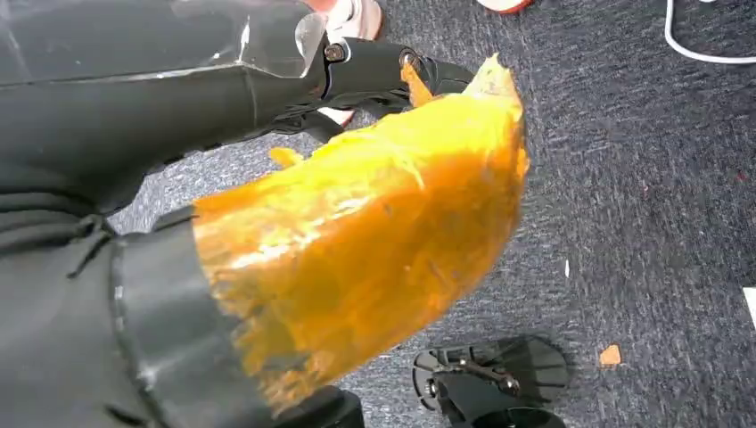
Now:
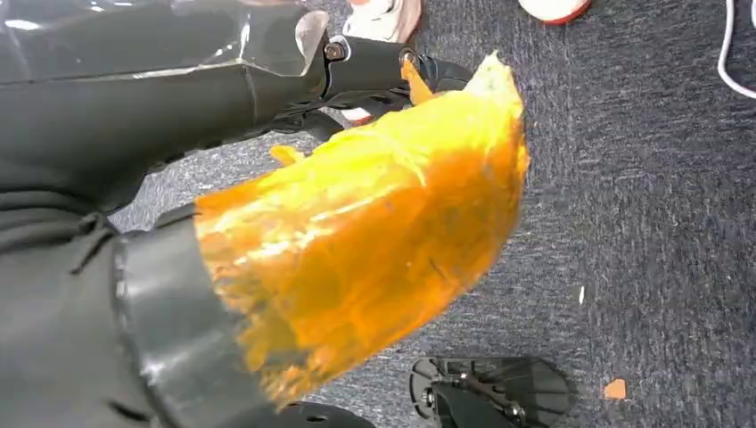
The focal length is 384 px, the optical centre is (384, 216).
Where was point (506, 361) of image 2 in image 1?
[503, 343]
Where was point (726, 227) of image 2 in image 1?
[693, 185]
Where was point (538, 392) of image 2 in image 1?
[536, 369]
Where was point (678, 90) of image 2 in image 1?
[632, 61]
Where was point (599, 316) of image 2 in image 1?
[586, 286]
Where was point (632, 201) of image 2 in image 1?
[603, 172]
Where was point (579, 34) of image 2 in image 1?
[534, 20]
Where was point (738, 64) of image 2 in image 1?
[683, 30]
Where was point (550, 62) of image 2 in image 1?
[509, 50]
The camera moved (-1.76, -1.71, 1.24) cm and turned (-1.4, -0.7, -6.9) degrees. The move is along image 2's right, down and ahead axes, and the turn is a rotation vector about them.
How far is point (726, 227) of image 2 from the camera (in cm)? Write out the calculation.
Match in image 1: (693, 185)
Lens distortion: small
With the camera's turn undone = (693, 185) rotated by (1.4, 0.7, 6.9) degrees = (703, 213)
Disparity in x = 703 − 726 = -23 px
Pixels from centre = 703 − 384 = 319 px
Depth = (focal length × move right − pixels from centre × move ahead) / disparity = (384 × (-1.76) − 319 × 1.24) / (-23) = (-675.84 − 395.56) / (-23) = -1071.4 / (-23) = 46.6 cm
